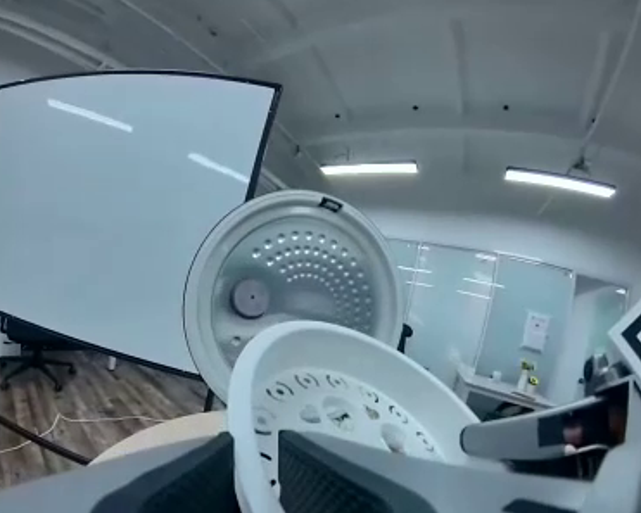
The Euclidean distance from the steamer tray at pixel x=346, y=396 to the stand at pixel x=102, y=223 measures seventy-five centimetres.
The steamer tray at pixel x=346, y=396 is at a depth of seventeen centimetres.
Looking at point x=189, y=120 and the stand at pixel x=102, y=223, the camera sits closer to the stand at pixel x=102, y=223.
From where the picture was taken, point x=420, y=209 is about four hundred fourteen centimetres away.
